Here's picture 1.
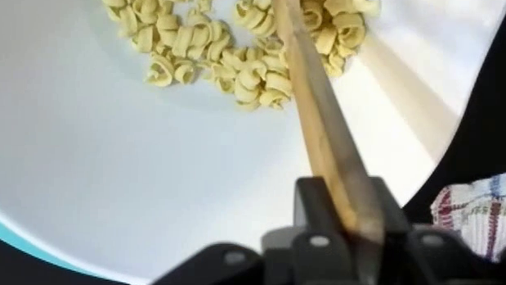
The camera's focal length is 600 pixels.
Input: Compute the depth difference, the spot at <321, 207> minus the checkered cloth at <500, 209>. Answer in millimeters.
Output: -348 mm.
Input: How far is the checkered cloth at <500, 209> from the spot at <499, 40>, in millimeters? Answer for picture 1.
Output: 147 mm.
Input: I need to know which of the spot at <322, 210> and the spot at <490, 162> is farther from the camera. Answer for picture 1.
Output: The spot at <490, 162>.
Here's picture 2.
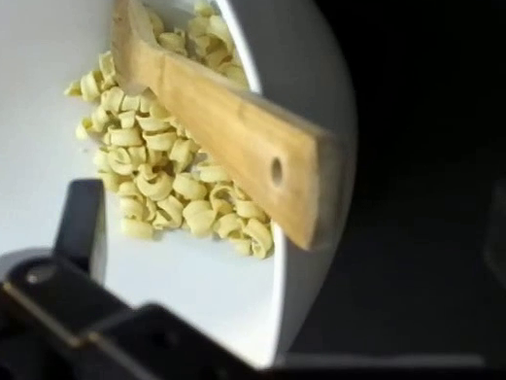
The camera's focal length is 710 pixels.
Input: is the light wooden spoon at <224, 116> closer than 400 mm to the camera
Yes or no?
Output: Yes.
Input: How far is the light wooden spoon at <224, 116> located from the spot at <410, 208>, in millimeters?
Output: 194 mm.
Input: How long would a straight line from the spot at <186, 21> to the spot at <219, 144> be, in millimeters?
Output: 223 mm.
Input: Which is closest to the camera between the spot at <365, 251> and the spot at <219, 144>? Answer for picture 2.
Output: The spot at <219, 144>.
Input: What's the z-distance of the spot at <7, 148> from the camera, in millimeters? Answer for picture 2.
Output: 425 mm.
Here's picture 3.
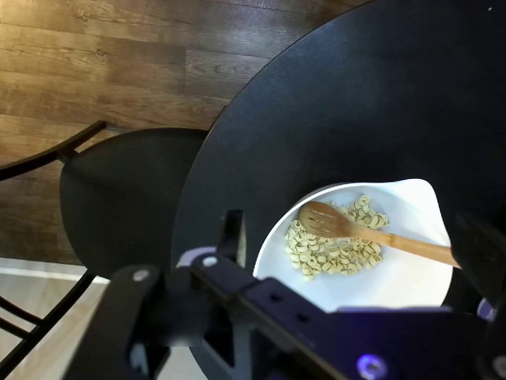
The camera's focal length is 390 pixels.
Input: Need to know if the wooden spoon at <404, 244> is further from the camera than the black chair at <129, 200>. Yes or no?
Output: No.
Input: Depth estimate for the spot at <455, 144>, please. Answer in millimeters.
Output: 635 mm.
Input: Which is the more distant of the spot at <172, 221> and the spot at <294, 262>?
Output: The spot at <172, 221>.
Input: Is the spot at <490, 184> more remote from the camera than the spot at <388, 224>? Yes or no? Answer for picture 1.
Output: Yes.
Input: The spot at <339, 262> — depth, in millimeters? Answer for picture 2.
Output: 407 mm.
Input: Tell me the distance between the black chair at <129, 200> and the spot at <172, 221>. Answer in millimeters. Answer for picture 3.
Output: 121 mm.
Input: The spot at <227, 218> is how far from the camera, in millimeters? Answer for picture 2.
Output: 421 mm.
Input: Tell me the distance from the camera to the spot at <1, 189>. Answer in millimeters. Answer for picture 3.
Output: 1587 mm.
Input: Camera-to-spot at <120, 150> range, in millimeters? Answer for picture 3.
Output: 984 mm.
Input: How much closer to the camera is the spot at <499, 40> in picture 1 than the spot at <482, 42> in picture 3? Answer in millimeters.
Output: 145 mm.
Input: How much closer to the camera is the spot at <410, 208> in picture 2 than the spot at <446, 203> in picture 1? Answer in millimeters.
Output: 138 mm.
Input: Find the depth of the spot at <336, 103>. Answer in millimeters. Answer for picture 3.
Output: 625 mm.
